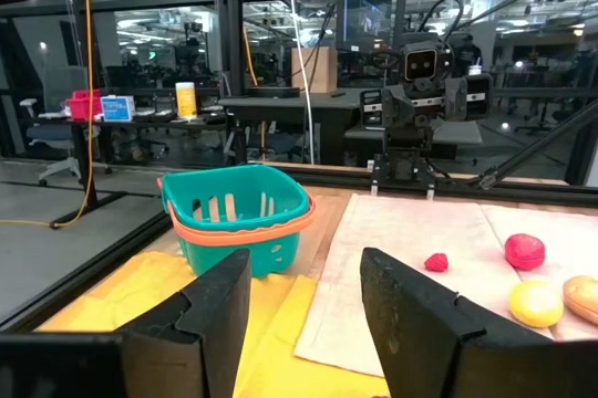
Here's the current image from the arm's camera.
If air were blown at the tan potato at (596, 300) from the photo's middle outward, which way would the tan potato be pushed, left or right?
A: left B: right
B
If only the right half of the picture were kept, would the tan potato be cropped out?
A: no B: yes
A
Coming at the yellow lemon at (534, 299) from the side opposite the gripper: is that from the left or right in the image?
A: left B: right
B
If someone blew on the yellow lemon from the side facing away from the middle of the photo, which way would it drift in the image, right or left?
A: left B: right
A
